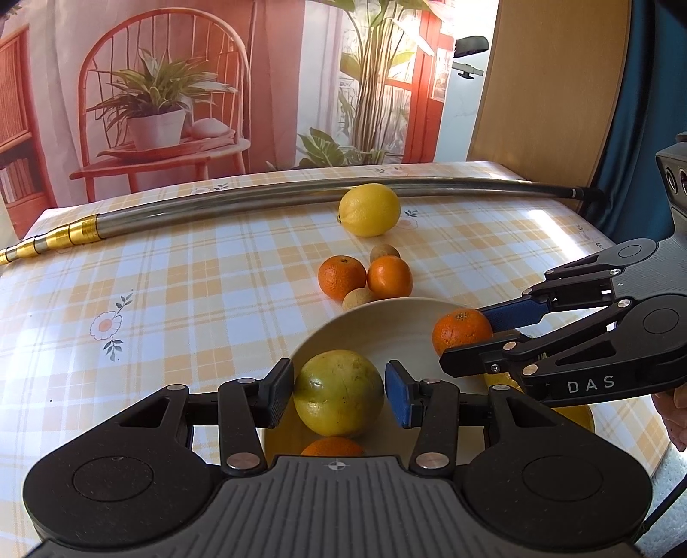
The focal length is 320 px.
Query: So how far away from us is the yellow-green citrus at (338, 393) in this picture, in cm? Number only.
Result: 13.3
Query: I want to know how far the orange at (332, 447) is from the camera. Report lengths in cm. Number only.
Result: 12.9
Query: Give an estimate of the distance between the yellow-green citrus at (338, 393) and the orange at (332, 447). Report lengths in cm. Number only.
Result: 2.5
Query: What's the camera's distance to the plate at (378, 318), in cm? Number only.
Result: 21.3
